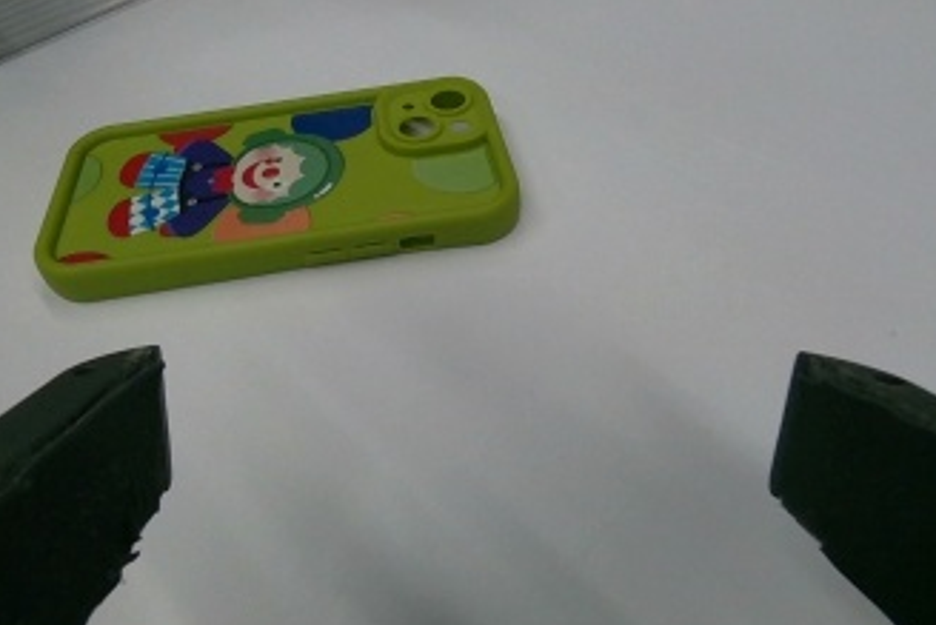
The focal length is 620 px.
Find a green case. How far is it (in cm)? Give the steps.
Position in the image: (212, 198)
Opposite edges: (44, 221), (507, 153)
Size in pixels = sqrt((507 - 44)^2 + (221 - 153)^2) = 468 px
True size ≈ 15.1 cm
Distance from the camera = focal length * true size / size in pixels = 620 * 15.1 / 468 = 20.0 cm
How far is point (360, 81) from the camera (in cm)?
25.5
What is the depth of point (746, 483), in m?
0.141
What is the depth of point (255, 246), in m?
0.185
